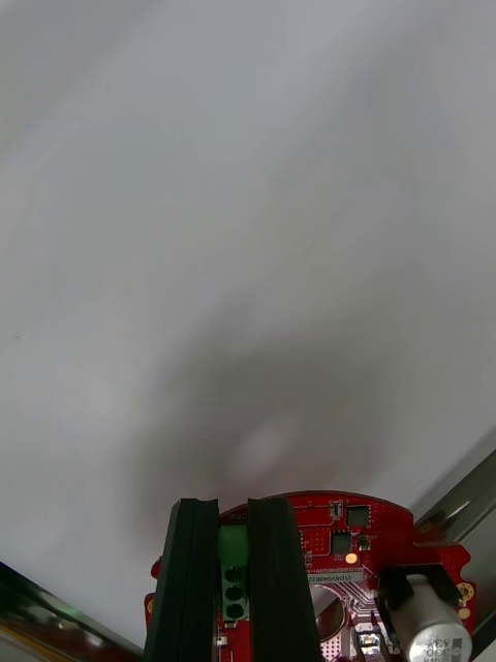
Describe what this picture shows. Two dark gripper fingers are at a green connector on a red circuit board with a silver cylindrical part, in front of a plain grey-white surface with shiny metal edges.
Am I right that point <66, 106> is closer to the camera than point <450, 319>, or not? Return a boolean. true
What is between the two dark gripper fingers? A green connector with round holes is between the gripper fingers.
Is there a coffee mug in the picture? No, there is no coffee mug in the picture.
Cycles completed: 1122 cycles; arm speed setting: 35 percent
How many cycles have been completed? 1122 cycles
Of point <307, 408> and point <55, 181>, which lies nearer to the camera? point <55, 181>
